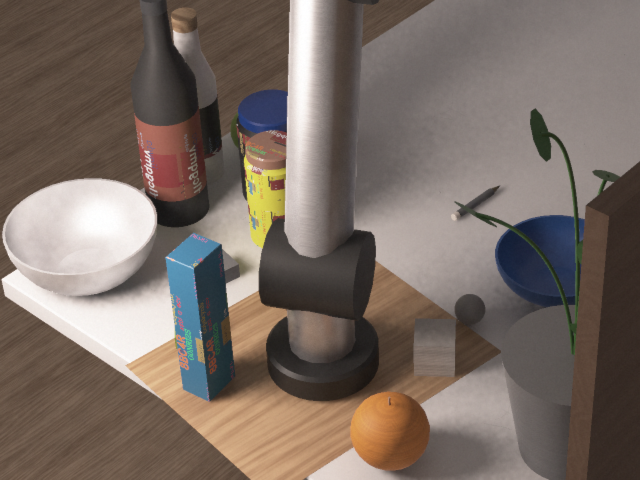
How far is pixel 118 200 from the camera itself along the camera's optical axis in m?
1.98

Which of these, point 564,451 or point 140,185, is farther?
point 140,185

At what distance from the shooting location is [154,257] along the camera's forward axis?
6.464 feet

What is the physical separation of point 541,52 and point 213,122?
0.51m

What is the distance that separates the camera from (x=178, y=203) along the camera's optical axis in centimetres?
199.0

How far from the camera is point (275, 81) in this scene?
12.937 feet

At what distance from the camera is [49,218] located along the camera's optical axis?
1.98 meters

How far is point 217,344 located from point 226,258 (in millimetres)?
204

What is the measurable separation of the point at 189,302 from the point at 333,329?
6.17 inches

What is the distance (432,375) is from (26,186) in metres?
2.04

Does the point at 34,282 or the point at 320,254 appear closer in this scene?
the point at 320,254

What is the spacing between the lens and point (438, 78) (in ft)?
7.35

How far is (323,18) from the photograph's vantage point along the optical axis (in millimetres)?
1579

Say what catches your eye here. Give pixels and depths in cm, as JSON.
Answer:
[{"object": "box", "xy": [201, 316], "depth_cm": 170.2}, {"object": "block", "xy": [434, 347], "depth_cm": 176.6}]

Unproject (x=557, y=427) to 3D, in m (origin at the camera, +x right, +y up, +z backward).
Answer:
(0.229, -0.180, -1.598)

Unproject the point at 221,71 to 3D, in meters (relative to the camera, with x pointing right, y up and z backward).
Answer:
(-0.236, 0.404, -3.987)

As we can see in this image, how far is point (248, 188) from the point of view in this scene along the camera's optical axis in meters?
1.93

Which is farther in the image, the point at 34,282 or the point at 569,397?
the point at 34,282
